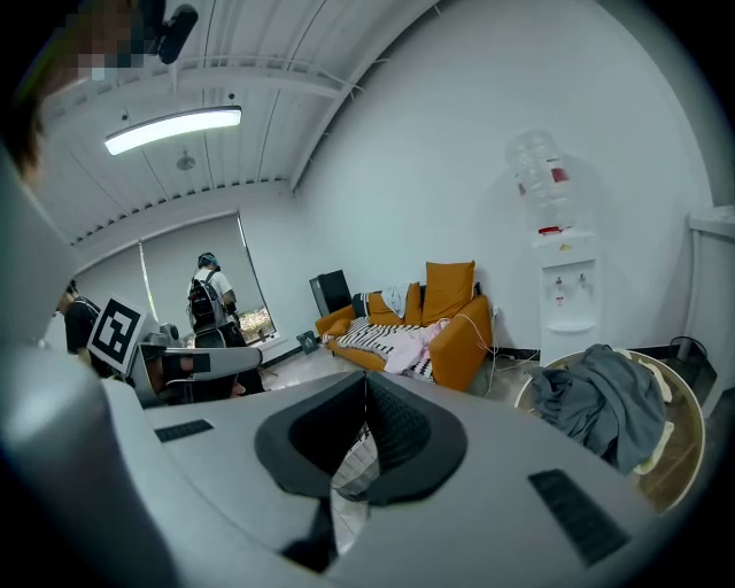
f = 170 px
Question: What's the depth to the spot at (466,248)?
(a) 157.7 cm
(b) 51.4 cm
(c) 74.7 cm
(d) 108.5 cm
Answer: d

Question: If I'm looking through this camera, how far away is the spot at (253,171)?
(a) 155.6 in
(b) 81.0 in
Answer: b

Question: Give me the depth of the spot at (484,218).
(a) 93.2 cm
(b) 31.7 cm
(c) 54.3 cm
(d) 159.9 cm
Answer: a

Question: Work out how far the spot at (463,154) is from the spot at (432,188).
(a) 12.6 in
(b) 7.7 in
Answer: a

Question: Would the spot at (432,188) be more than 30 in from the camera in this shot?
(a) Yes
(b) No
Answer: a

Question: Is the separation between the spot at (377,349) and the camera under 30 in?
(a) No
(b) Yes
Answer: a

